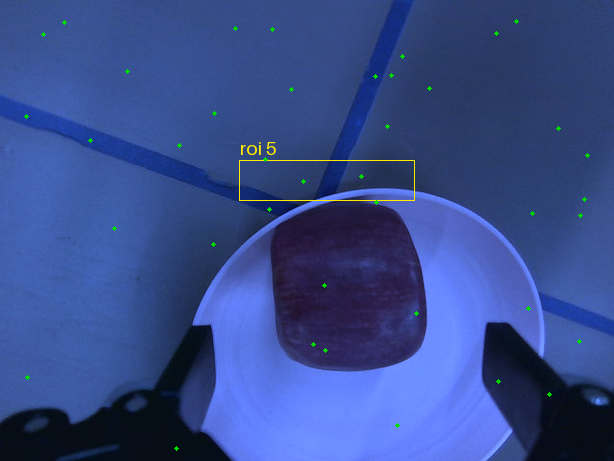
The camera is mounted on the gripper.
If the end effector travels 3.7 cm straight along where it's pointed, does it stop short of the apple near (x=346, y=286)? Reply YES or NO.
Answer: NO
